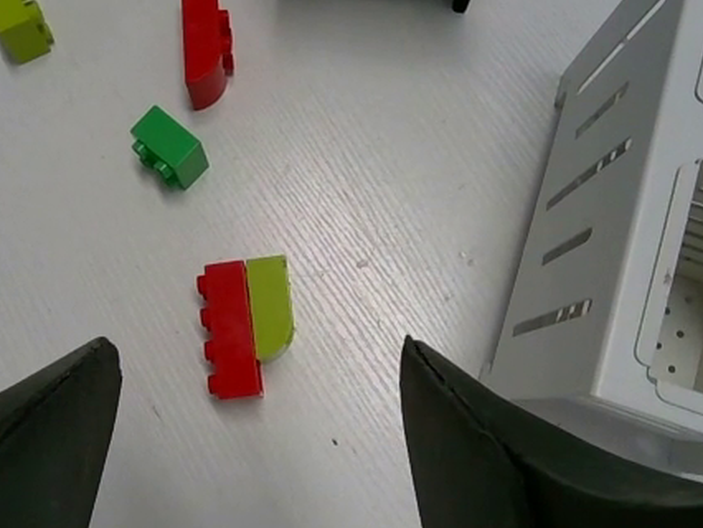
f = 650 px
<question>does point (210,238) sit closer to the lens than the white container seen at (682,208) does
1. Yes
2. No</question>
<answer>2.</answer>
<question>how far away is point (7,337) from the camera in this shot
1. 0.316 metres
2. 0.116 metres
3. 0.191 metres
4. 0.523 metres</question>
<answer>1.</answer>
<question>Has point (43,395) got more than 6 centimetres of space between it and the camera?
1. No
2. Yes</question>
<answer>2.</answer>
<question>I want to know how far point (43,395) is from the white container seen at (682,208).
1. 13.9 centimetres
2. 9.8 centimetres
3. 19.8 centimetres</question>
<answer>3.</answer>
